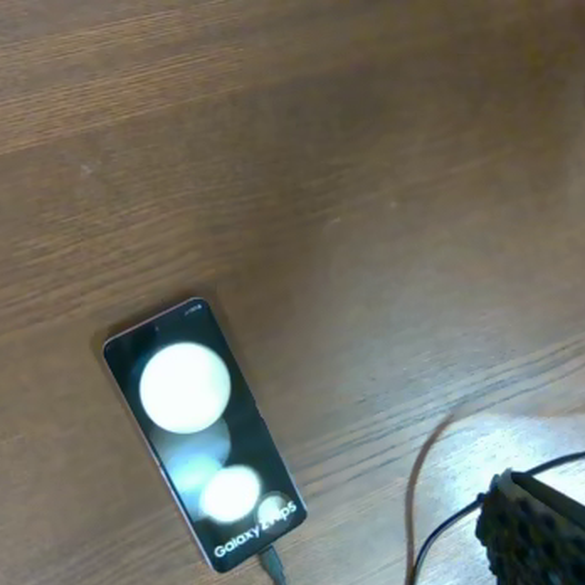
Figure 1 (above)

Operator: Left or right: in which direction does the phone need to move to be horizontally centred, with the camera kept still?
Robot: right
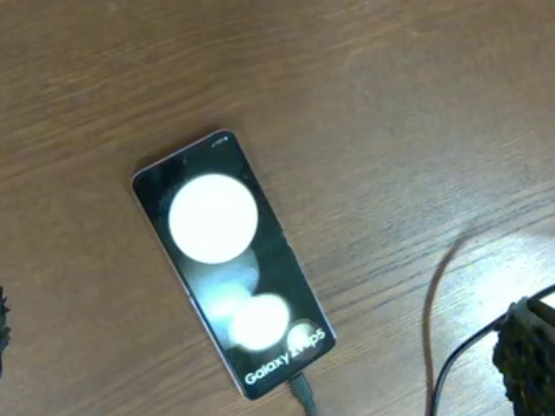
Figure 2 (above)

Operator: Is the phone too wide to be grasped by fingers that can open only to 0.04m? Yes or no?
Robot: yes
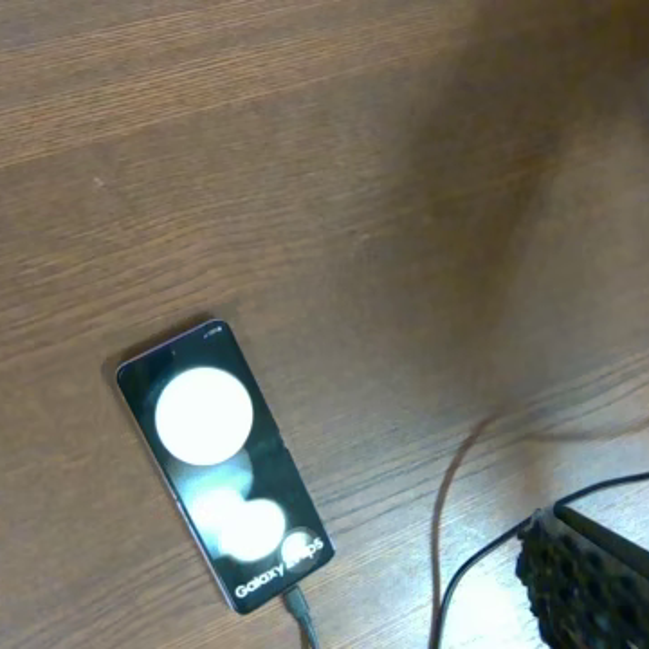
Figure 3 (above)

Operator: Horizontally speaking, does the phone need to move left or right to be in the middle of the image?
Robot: right
